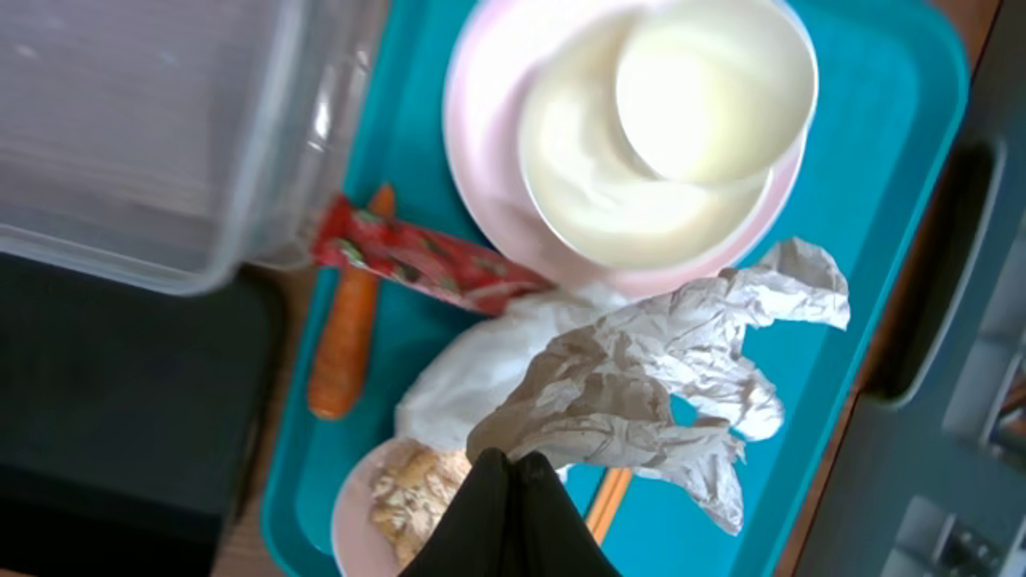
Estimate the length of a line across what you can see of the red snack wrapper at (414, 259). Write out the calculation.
Actual size ≈ 9.0 cm
Edges: (322, 227), (516, 296)
Size in pixels = √((516 - 322)² + (296 - 227)²) = 206 px
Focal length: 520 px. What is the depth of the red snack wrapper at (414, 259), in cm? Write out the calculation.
Distance from the camera = focal length · actual size / size in pixels = 520 · 9.0 / 206 = 22.7 cm
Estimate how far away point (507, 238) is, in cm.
27.3
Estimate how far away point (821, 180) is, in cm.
28.8
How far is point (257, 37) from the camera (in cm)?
26.7
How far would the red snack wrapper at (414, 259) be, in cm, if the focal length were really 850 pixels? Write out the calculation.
Distance from the camera = focal length · actual size / size in pixels = 850 · 9.0 / 206 = 37.1 cm
